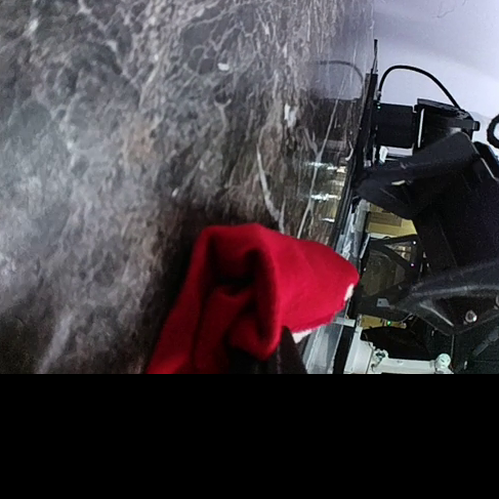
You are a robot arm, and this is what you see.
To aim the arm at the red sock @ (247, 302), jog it 5 mm left and 22 mm up.
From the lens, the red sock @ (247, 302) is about 76 mm away.
